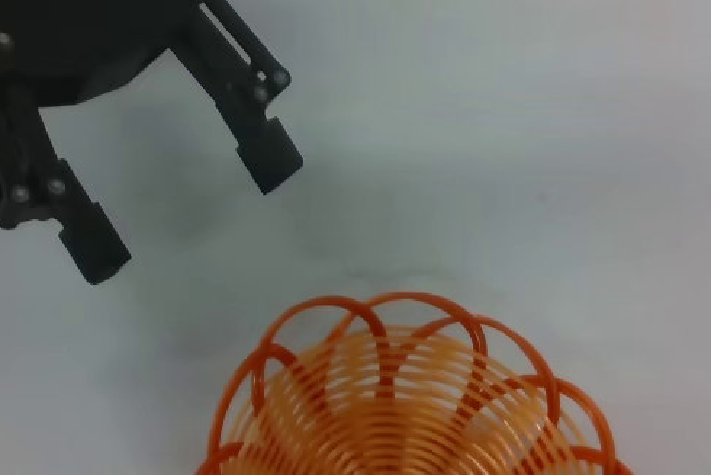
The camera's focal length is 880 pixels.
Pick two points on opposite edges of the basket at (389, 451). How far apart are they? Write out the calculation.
Real size ~ 11.0 cm
Edge pixels: (209, 448), (613, 447)
Apparent size = sqrt((613 - 209)**2 + (448 - 447)**2) = 404 px
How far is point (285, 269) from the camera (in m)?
0.324
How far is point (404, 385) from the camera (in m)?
0.276
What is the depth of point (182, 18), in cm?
23.3
